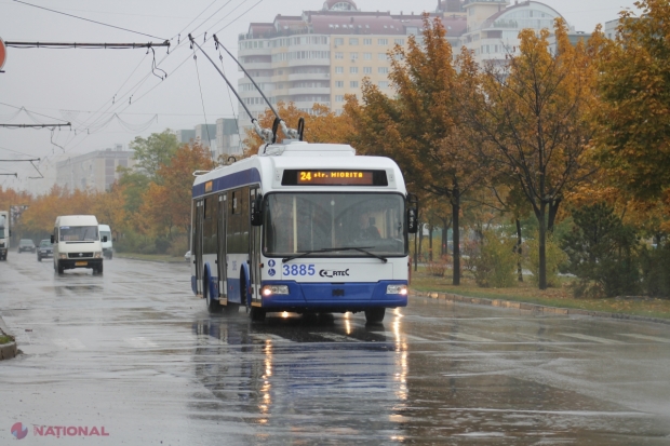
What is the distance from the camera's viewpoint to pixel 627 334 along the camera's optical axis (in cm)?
1942

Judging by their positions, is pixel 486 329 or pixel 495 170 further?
pixel 495 170

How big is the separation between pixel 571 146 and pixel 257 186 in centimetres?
1353

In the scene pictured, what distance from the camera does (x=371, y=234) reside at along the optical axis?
20.0 metres

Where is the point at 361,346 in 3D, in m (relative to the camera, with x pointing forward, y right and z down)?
(16.77, 0.38, 1.78)

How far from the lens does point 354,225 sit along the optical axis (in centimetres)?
1997

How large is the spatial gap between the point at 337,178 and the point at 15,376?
8.40 m

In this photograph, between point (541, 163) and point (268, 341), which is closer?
point (268, 341)

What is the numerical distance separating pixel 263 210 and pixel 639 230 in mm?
13357

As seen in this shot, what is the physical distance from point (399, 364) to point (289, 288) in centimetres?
562

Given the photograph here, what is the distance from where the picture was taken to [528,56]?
31766 mm

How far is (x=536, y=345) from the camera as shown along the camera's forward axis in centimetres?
1700

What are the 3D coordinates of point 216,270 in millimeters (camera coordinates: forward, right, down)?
(24781, -2534, 1018)

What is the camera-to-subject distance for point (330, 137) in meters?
54.4

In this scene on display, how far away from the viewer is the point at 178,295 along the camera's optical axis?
32469 millimetres

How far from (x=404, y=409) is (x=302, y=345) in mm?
6741

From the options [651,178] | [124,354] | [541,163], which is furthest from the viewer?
[541,163]

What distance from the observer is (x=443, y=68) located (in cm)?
3612

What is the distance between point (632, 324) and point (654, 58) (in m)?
5.73

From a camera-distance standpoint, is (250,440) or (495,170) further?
(495,170)

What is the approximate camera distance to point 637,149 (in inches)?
920

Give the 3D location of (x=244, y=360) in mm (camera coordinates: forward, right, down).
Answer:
(14859, -1159, 1762)

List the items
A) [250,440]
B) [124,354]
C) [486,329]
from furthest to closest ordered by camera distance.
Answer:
[486,329] → [124,354] → [250,440]
